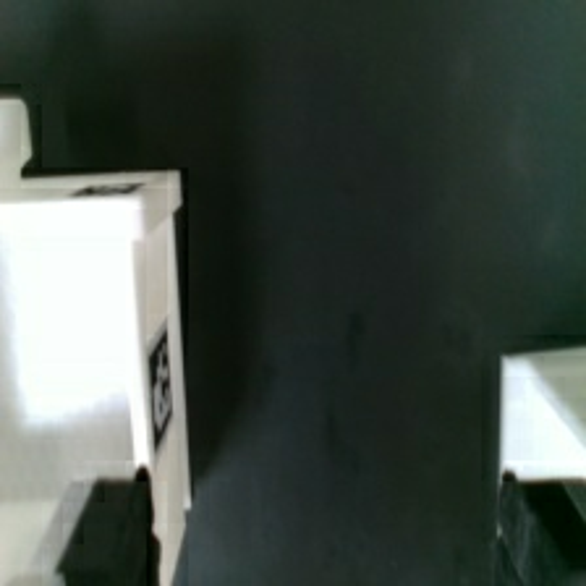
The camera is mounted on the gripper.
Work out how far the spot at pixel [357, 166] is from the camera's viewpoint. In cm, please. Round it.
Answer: Roughly 17 cm
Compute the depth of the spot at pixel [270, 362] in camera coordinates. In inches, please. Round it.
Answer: Roughly 7 in
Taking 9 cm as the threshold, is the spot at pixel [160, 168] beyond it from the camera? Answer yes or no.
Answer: Yes
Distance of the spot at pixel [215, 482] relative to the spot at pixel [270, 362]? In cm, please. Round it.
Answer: Roughly 4 cm
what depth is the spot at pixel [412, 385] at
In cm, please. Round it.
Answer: Roughly 18 cm
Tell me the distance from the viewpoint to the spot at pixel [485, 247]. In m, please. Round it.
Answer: Roughly 0.17 m
